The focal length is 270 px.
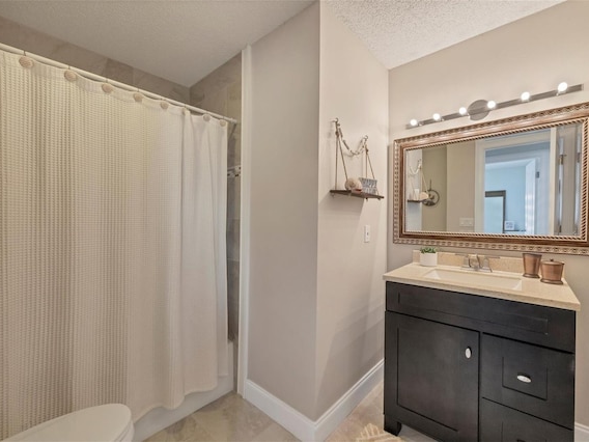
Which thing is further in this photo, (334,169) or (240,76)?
(240,76)

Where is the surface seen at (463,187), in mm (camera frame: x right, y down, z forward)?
(1177, -235, 1847)

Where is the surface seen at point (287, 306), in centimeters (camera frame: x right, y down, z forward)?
(-4, 52, 166)

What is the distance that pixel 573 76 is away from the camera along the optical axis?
4.82ft

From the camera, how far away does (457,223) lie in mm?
1860

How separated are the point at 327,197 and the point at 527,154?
1264mm

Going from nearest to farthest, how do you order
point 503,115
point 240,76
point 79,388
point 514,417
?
point 514,417, point 79,388, point 503,115, point 240,76

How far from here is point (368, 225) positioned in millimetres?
1938

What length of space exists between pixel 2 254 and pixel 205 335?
1.11 meters

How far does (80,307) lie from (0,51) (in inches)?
47.6

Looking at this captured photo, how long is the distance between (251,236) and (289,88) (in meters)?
0.99

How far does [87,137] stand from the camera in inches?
57.1

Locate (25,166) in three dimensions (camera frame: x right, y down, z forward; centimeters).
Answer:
(-125, -25, 129)

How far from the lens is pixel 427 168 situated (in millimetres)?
1989

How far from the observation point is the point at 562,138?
1.50 m

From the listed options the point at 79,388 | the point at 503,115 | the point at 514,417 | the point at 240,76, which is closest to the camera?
the point at 514,417

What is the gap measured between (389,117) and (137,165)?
1856mm

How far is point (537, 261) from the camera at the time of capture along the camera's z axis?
1500 mm

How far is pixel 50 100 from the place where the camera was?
1350 millimetres

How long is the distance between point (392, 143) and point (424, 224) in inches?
27.2

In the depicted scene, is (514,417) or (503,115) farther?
(503,115)

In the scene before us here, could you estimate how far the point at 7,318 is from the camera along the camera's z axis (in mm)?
1236

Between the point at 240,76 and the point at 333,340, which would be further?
the point at 240,76
